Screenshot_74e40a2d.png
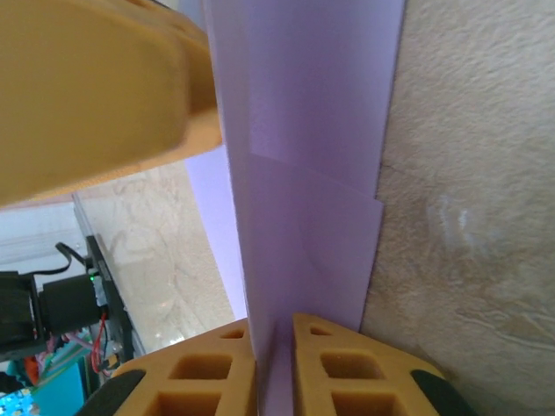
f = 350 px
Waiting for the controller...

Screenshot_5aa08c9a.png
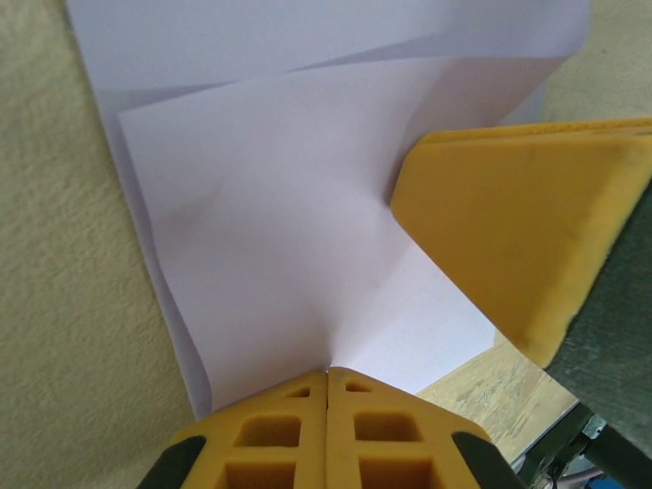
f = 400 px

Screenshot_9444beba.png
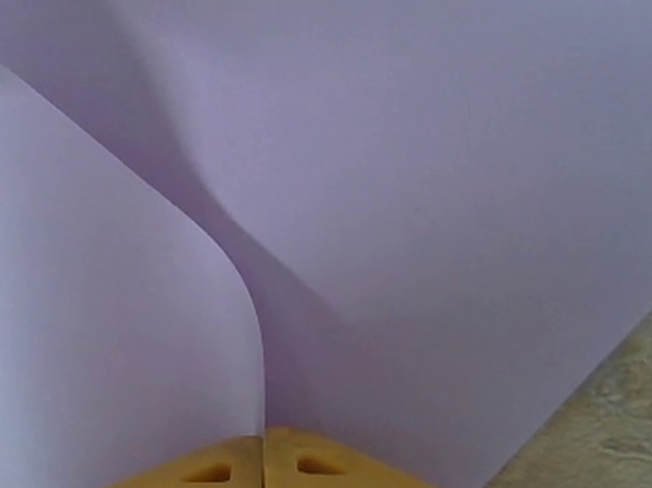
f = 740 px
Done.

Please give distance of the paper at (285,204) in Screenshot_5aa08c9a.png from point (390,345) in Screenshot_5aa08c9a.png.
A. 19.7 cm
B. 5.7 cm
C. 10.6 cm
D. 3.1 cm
B
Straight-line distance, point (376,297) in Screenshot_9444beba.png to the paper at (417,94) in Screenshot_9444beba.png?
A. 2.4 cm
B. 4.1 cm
A
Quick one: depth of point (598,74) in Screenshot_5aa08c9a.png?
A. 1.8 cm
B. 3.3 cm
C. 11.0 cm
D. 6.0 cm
C
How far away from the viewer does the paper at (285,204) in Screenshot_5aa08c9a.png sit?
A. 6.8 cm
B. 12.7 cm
A
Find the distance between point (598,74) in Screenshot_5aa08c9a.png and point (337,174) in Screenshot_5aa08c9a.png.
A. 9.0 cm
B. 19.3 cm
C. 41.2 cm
A
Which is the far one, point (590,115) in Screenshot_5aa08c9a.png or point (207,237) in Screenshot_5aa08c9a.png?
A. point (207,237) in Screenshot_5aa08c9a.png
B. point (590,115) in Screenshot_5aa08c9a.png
B
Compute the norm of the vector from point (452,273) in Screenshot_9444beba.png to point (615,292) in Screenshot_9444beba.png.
1.7 cm
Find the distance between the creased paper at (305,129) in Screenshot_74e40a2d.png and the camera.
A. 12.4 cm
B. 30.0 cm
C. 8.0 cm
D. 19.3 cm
C
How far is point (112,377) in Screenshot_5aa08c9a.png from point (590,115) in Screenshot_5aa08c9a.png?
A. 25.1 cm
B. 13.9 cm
B
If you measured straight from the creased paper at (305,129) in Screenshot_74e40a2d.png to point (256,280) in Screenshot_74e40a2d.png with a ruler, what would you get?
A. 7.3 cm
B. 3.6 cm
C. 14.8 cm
B
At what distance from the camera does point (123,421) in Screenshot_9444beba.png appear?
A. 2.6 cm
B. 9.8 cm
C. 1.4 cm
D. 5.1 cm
B
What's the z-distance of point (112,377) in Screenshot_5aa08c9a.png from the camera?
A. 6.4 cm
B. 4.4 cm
A
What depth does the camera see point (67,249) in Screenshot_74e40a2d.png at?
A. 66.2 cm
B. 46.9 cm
B
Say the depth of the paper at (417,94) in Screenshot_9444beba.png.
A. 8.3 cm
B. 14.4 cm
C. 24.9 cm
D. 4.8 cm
A
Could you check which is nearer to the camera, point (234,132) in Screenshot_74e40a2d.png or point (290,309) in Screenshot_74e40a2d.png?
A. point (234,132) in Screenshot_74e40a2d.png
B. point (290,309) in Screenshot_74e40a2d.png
A
